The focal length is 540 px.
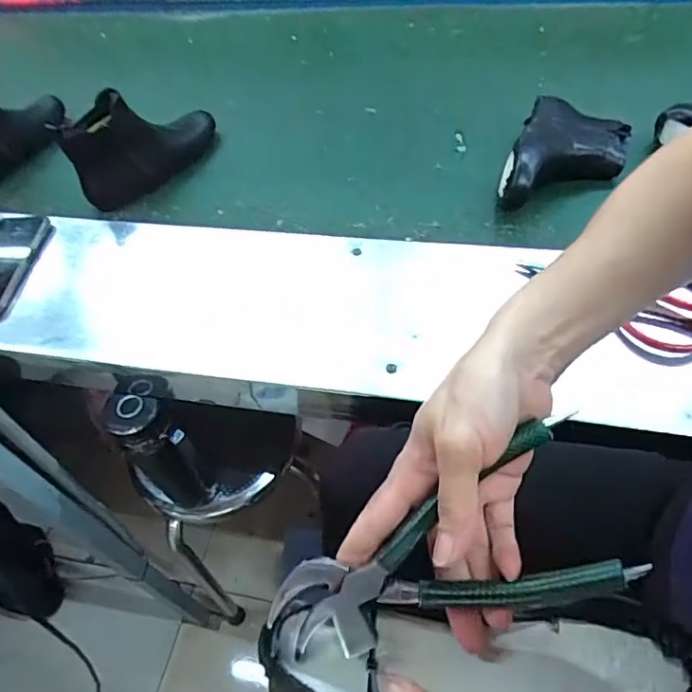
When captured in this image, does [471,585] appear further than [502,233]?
No

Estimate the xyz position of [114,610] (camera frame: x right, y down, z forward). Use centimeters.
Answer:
(-49.6, 56.5, 116.1)

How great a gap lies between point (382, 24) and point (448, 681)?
117.4 cm

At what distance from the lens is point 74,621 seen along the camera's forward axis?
1.14m

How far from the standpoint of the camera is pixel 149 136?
0.80 meters

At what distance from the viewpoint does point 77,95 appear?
1.06 m

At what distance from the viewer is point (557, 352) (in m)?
0.30

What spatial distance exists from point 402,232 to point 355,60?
521 millimetres

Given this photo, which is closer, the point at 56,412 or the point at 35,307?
the point at 35,307

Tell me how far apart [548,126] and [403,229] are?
239 millimetres

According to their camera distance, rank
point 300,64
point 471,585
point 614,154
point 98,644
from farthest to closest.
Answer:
point 98,644
point 300,64
point 614,154
point 471,585

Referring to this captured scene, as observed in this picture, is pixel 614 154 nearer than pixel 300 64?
Yes

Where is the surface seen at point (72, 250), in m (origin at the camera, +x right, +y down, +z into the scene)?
(-0.370, -0.129, 0.734)

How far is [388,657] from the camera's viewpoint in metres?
0.29

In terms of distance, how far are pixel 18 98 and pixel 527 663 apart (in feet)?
4.25

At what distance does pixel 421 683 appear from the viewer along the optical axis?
0.940ft

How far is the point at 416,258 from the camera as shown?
0.68 metres

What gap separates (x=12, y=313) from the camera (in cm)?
65.9

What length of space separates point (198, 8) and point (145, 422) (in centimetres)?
105.8

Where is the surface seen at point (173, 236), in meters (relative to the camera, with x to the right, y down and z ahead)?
(-0.235, -0.149, 0.736)

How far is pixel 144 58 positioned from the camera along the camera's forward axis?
1128mm

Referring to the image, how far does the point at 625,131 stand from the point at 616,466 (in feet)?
1.72

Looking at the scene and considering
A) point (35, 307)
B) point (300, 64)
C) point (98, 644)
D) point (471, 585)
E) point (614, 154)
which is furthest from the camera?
point (98, 644)
